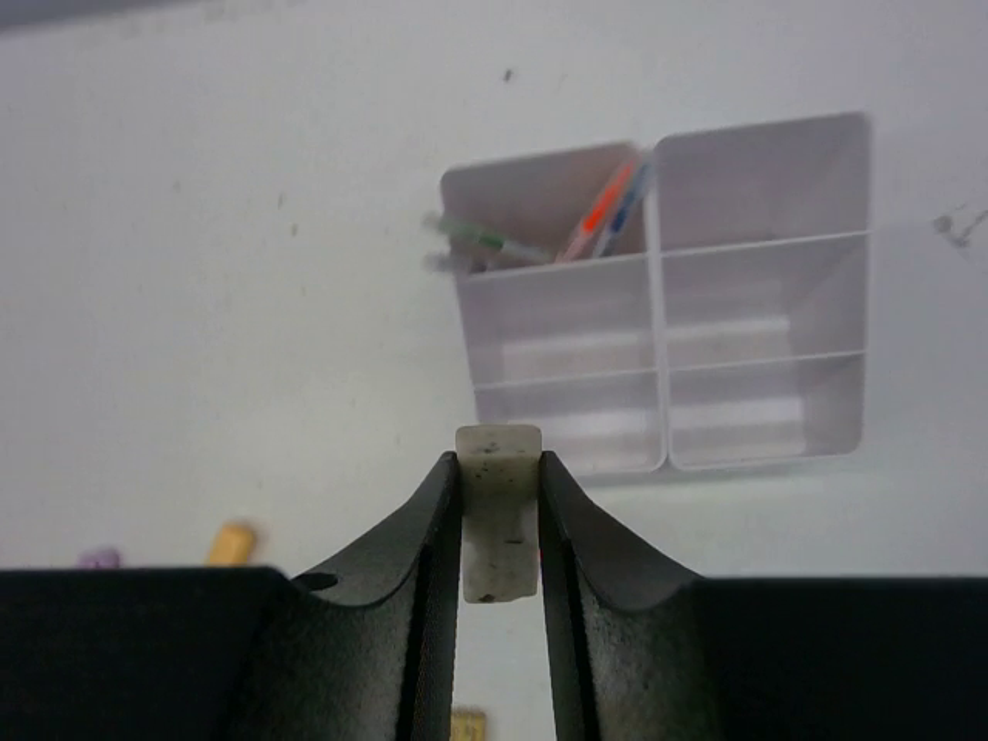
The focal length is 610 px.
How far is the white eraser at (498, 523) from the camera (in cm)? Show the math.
Real span ≈ 4.2 cm
Edge pixels: (498, 425), (498, 602)
Span in the image = 602 - 425 = 177 px
Distance = focal length × real span / span in the image = 610 × 4.2 / 177 = 14.5 cm
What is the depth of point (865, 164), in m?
0.263
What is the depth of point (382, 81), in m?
0.449
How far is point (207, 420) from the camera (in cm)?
42.7
